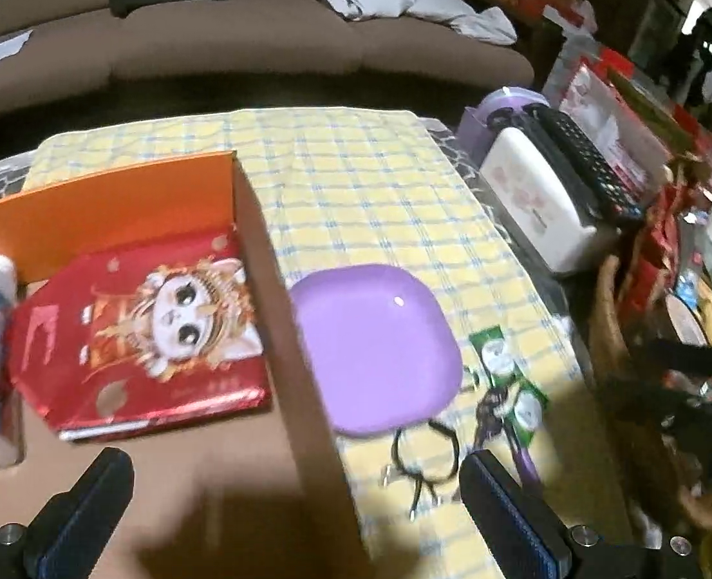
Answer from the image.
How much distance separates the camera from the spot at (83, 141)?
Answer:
39.4 cm from the camera.
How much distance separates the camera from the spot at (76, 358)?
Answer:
21.2 cm from the camera.
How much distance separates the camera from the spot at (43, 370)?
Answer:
19.7 cm from the camera.
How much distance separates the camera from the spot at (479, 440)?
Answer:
28.3 cm from the camera.
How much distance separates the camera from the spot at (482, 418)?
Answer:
29.4 cm from the camera.
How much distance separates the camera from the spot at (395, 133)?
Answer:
52.2 cm from the camera.
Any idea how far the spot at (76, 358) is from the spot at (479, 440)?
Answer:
Around 29.7 cm.
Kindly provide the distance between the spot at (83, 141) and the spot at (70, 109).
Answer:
Estimated: 51.6 cm.
